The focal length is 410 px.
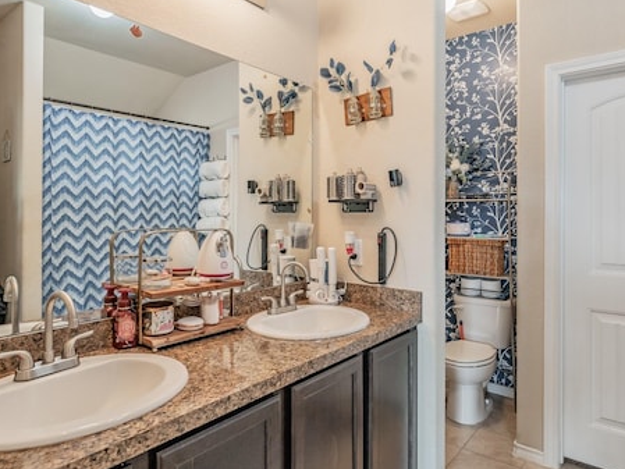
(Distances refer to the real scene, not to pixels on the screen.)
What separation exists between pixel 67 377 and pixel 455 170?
287cm

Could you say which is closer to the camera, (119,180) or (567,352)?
(119,180)

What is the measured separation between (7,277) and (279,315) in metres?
0.94

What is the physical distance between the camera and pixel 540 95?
2213 mm

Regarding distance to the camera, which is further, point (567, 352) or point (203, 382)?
point (567, 352)

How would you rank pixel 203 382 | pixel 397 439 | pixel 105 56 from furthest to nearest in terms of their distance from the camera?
pixel 397 439 → pixel 105 56 → pixel 203 382

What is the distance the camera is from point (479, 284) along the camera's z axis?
3052mm

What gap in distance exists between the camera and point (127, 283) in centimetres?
136

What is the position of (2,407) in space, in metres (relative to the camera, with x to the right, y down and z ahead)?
(-0.70, 0.39, 0.94)

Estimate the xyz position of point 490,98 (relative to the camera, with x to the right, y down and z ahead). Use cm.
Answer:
(135, -104, 310)

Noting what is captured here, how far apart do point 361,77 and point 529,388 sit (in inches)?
74.7

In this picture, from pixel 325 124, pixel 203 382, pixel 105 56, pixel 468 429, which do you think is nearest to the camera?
pixel 203 382

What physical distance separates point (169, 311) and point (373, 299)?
96 cm

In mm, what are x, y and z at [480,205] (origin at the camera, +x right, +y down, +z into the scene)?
(1276, -228, 3147)

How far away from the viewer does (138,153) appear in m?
1.45

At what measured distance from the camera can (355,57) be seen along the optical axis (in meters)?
2.00

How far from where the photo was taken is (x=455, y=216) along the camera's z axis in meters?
3.25

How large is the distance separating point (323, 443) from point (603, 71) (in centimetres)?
219

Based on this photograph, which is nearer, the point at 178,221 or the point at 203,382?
the point at 203,382

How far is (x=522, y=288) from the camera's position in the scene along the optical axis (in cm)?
232

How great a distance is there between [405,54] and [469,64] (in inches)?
65.9

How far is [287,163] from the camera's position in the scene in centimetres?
205

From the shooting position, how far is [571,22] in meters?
2.13
